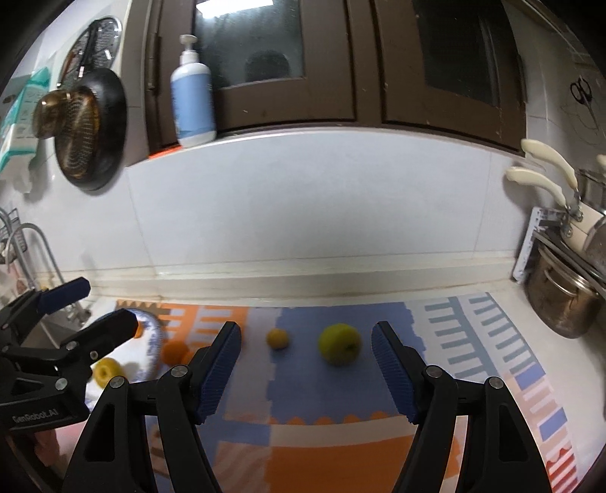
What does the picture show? A gripper's black fingers reach over a kitchen counter with a colourful patterned mat and some fruit, with pots on the right and a pan hanging on the left.
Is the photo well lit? Yes, the counter and the wall behind it are lit clearly enough to see.
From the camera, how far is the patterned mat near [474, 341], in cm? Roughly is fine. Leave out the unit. 25
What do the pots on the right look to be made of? The one at the bottom looks like shiny metal, and others have cream-coloured handles.
